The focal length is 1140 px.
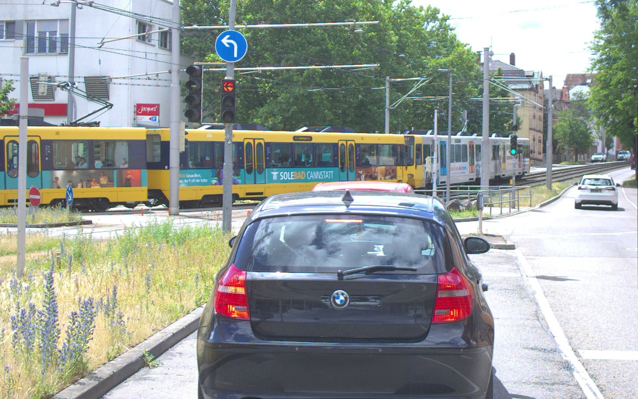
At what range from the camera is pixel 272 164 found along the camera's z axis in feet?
170

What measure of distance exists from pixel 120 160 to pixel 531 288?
1351 inches

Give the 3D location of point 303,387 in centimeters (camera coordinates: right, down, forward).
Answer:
(-7, 101, 602)

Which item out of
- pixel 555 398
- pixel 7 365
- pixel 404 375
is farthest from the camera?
pixel 555 398

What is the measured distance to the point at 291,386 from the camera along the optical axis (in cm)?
582

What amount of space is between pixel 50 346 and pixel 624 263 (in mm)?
14255

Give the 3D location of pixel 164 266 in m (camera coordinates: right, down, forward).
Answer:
(-2.14, 0.99, 16.03)

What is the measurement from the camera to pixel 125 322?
954 cm

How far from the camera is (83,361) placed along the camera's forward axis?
8.05 meters

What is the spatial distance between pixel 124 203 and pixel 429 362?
135 feet

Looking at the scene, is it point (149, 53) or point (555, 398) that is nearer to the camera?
point (555, 398)

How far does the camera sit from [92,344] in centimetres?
798

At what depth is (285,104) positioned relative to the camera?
245 feet

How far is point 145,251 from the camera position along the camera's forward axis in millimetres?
16747

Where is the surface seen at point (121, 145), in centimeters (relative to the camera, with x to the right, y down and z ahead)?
(-802, -204, 4662)

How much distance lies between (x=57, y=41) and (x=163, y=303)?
6317 cm

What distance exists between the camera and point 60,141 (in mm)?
44488

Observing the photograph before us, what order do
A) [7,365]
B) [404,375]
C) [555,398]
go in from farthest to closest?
[555,398] → [7,365] → [404,375]

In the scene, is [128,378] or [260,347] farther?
[128,378]

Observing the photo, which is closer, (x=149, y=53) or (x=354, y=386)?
(x=354, y=386)

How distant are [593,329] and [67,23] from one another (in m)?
64.4

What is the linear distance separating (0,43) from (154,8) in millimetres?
10308

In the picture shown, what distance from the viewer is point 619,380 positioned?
876 centimetres
